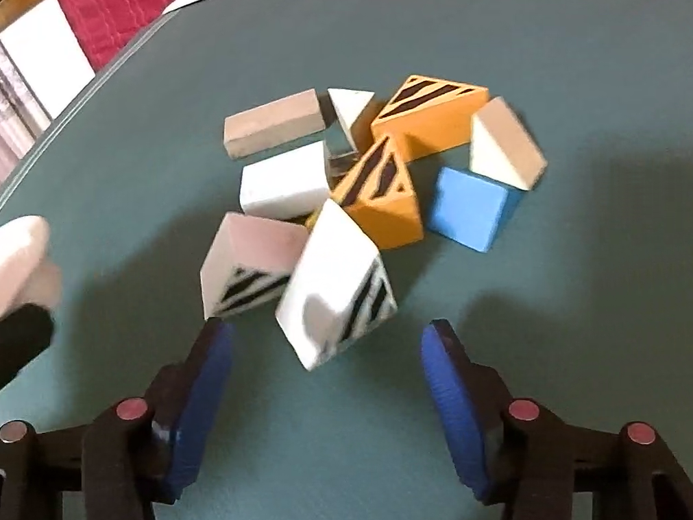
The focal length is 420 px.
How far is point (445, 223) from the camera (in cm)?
16.3
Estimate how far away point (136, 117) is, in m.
0.337
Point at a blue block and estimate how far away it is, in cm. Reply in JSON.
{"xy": [470, 208], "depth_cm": 15.7}
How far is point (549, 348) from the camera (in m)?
0.122
